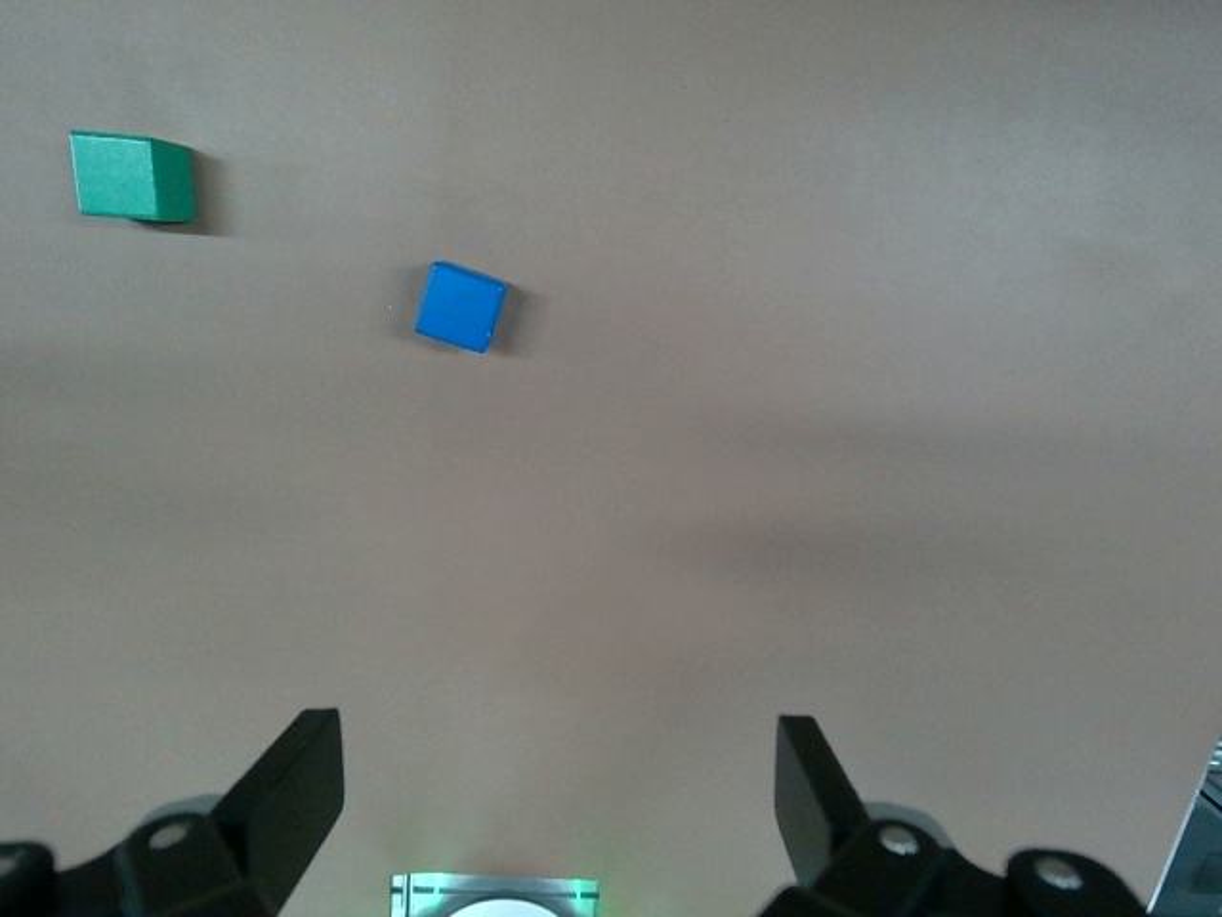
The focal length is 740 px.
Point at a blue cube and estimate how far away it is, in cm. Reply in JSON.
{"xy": [461, 306], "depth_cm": 50.0}
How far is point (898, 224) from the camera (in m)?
0.551
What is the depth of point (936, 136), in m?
0.535
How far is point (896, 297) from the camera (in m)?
0.567
